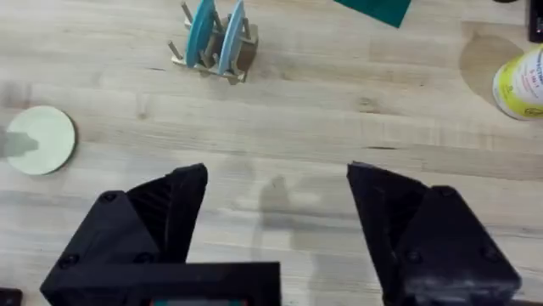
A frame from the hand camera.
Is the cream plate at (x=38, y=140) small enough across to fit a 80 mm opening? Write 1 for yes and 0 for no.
0
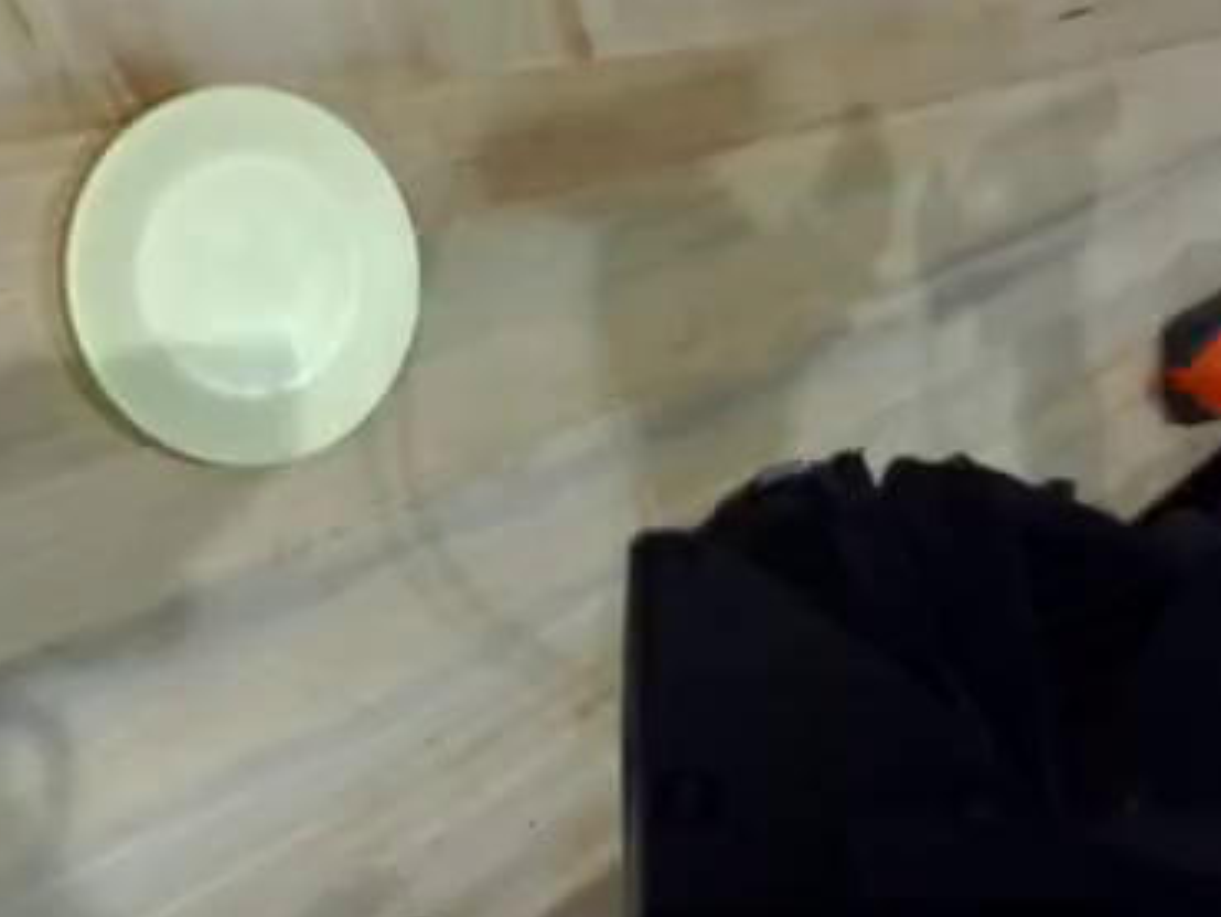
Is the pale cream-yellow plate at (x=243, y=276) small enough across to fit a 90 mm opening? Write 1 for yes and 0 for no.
0
